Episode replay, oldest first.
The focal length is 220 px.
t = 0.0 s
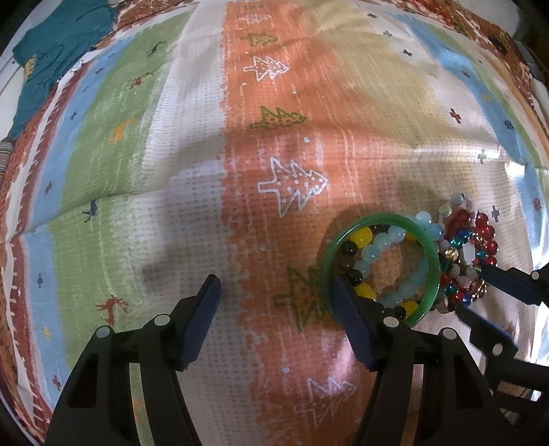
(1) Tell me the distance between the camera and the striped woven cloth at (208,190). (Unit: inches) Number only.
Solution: 4.9
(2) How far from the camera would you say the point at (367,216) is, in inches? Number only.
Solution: 4.8
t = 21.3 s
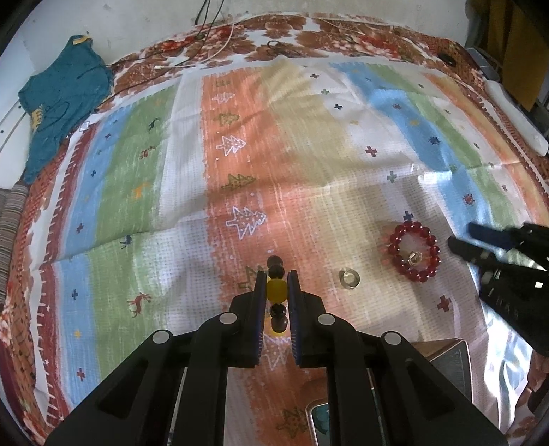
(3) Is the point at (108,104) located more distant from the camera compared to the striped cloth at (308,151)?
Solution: yep
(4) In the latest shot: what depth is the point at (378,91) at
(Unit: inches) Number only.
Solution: 14.2
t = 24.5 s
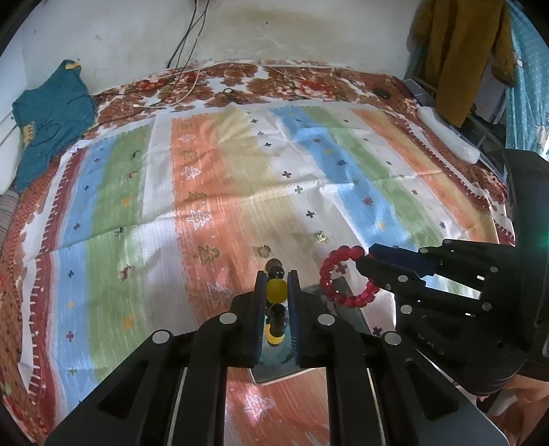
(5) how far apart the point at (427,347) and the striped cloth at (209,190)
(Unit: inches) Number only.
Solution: 16.1
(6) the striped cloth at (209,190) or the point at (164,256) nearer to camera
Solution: point at (164,256)
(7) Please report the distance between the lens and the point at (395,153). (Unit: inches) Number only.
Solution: 23.3
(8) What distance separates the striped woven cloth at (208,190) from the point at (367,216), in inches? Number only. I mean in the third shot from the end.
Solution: 3.8
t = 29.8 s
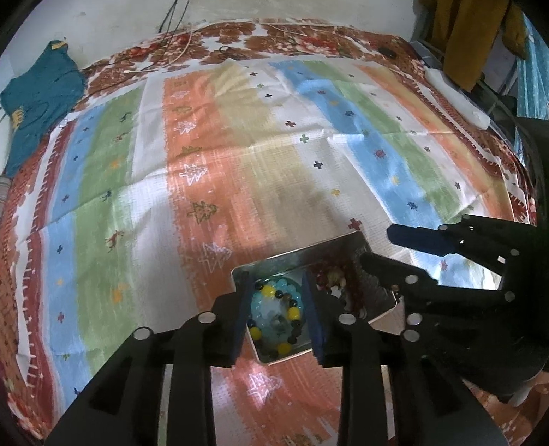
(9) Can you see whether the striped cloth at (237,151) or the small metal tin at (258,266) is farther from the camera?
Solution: striped cloth
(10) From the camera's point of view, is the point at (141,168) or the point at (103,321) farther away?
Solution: point at (141,168)
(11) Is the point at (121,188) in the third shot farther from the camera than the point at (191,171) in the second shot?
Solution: yep
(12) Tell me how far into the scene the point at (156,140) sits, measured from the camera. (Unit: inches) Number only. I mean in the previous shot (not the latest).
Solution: 19.0
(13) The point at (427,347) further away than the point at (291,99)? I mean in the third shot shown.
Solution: nope
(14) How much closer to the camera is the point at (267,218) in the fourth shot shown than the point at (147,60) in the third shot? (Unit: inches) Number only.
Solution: 13.1
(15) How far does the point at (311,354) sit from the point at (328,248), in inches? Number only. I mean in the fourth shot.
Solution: 4.7
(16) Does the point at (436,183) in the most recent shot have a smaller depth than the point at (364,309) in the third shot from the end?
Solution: nope
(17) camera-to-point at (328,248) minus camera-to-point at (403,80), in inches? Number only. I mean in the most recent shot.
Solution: -15.8
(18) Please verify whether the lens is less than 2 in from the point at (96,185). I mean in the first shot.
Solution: nope
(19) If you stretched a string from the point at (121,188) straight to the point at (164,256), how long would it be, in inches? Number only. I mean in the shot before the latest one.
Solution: 8.4
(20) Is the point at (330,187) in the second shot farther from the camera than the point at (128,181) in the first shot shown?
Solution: yep
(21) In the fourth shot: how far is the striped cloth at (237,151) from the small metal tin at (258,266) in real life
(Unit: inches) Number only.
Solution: 8.3
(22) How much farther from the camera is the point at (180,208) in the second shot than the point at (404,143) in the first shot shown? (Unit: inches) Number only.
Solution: 4.5
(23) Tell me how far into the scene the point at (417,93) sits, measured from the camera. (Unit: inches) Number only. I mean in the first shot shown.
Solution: 6.1
